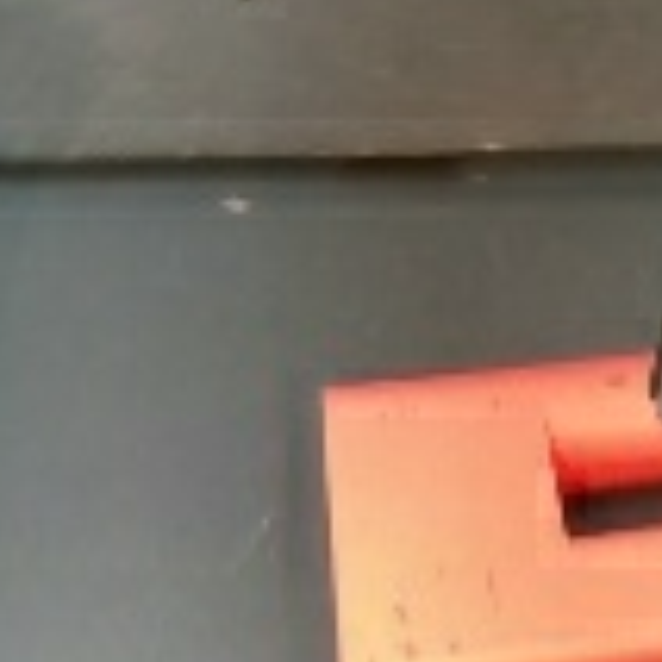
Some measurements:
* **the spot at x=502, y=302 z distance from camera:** 26.9 cm
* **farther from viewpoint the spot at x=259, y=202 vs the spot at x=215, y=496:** the spot at x=259, y=202
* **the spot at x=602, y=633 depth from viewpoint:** 19.6 cm
